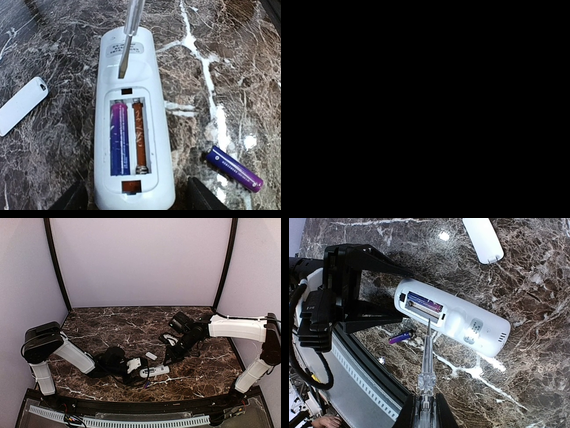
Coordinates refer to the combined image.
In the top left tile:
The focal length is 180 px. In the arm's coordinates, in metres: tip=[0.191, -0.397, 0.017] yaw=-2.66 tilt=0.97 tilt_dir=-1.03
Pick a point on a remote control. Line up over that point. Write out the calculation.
Remote control: pixel (161, 144)
Where the gripper would land: (136, 188)
Error right in the picture ≈ 0.015 m
Error up in the picture ≈ 0.024 m
Picture right, in the arm's axes = (cos(yaw), sin(yaw)) = (cos(-2.66), sin(-2.66)) = (-0.886, -0.463)
Picture up, in the arm's axes = (-sin(yaw), cos(yaw)) = (0.463, -0.886)
Move = error right · picture right + error up · picture up = 0.015 · (-0.886, -0.463) + 0.024 · (0.463, -0.886) = (-0.002, -0.028) m
New position = tip + move = (0.191, -0.397) + (-0.002, -0.028) = (0.189, -0.425) m
Distance to move = √((-0.002)² + (-0.028)²) = 0.028 m
Lined up already (within 0.02 m)? 0.028 ≥ 0.02, so no
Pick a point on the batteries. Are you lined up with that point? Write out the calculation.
Batteries: pixel (233, 168)
Where the gripper would land: (136, 188)
Error right in the picture ≈ 0.057 m
Error up in the picture ≈ 0.006 m
Picture right, in the arm's axes = (cos(yaw), sin(yaw)) = (cos(-2.66), sin(-2.66)) = (-0.886, -0.463)
Picture up, in the arm's axes = (-sin(yaw), cos(yaw)) = (0.463, -0.886)
Move = error right · picture right + error up · picture up = 0.057 · (-0.886, -0.463) + 0.006 · (0.463, -0.886) = (-0.048, -0.032) m
New position = tip + move = (0.191, -0.397) + (-0.048, -0.032) = (0.143, -0.429) m
Distance to move = √((-0.048)² + (-0.032)²) = 0.058 m
Lined up (within 0.02 m)? 0.058 ≥ 0.02, so no
